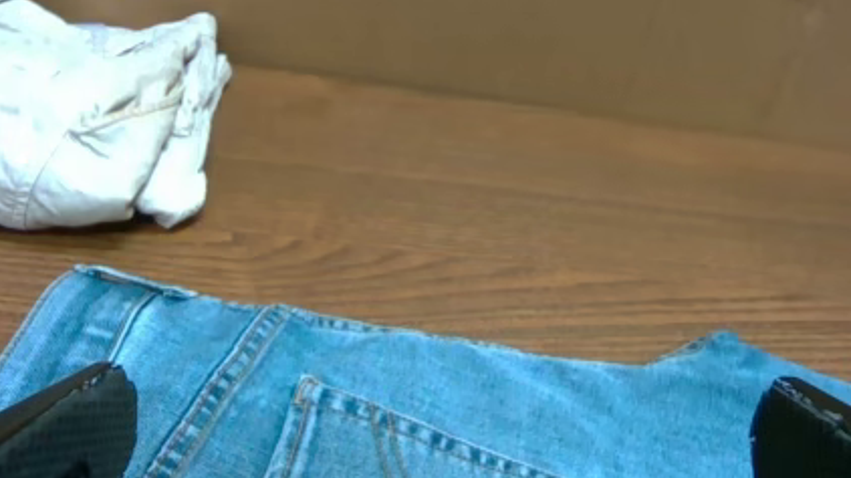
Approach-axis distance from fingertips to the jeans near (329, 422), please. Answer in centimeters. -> 12.7 cm
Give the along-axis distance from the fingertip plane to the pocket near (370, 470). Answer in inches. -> 4.2 in
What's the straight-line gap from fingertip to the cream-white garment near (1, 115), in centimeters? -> 37.2 cm
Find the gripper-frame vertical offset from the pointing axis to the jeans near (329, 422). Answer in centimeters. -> 14.2 cm down
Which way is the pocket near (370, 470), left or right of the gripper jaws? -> Left
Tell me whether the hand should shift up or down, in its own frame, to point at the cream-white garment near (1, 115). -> Down
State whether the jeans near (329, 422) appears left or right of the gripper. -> Left
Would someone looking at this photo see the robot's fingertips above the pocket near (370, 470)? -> Yes
